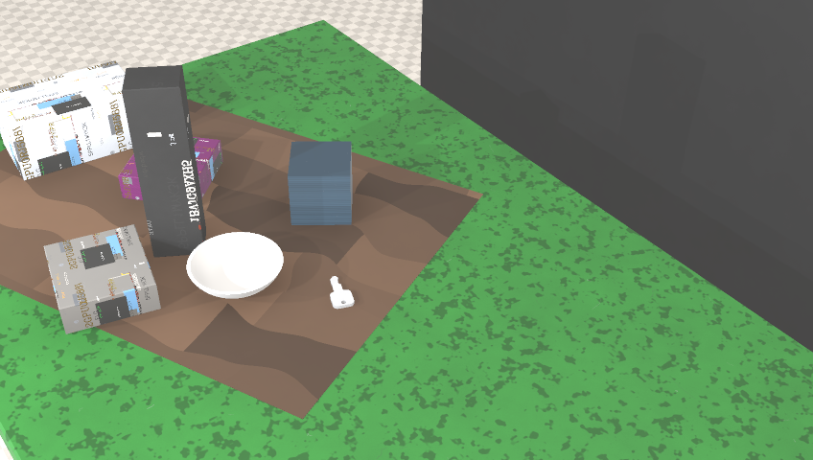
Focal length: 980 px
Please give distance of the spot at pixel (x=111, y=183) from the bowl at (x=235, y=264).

0.184 metres.

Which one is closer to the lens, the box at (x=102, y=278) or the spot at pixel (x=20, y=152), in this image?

The box at (x=102, y=278).

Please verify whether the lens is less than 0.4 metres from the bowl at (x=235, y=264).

No.

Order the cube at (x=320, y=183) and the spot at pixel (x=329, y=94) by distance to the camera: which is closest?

The cube at (x=320, y=183).

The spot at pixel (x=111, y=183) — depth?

0.944 metres.

